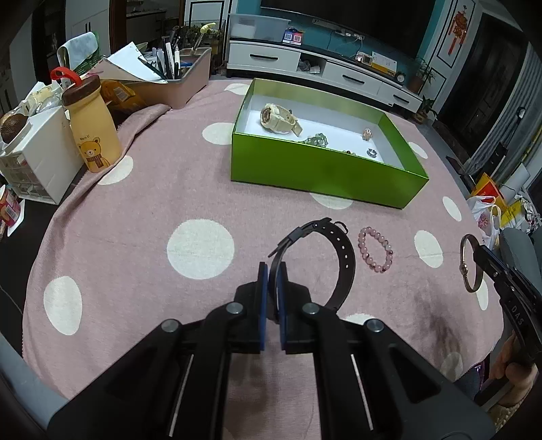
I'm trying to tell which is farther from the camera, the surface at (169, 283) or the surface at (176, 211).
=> the surface at (176, 211)
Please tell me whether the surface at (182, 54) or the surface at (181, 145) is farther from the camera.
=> the surface at (182, 54)
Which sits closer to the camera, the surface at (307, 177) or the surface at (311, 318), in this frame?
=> the surface at (311, 318)
